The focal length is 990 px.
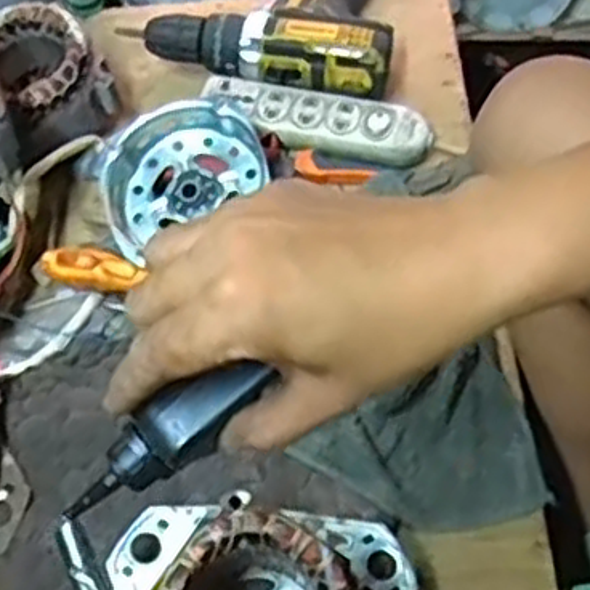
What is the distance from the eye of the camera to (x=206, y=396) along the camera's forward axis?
360 millimetres

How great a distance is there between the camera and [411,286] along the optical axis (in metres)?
0.32

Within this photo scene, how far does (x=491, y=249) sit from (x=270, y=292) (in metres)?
0.08

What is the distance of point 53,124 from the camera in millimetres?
733

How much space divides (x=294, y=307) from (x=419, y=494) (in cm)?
36.2

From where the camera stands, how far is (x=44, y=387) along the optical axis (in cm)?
66.0

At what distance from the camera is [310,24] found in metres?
0.76

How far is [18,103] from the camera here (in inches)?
28.27

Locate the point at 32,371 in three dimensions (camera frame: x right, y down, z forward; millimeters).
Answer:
(-179, 51, 678)

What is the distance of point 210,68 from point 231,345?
1.649 ft

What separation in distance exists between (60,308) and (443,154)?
309mm

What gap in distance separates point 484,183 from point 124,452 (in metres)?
0.17

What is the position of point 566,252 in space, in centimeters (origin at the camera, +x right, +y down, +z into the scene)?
(8.9, -1.4, 32.6)

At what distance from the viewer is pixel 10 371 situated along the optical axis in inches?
26.79

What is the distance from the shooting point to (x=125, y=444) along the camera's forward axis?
37.5cm

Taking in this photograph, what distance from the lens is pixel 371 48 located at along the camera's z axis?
0.74 metres

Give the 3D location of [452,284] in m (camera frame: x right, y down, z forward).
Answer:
(0.052, -0.004, 0.325)
